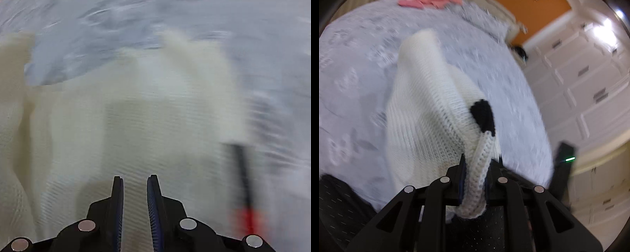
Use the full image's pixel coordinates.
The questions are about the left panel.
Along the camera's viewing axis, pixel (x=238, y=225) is 6.3 in out.
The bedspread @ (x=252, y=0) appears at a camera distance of 10.4 in.
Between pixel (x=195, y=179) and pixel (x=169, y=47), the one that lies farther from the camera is pixel (x=169, y=47).
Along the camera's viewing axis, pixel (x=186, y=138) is 7.6 in out.
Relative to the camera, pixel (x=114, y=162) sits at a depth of 7.3 in.
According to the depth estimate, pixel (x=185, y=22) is 11.1 in from the camera.
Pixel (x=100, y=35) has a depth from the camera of 13.1 in.
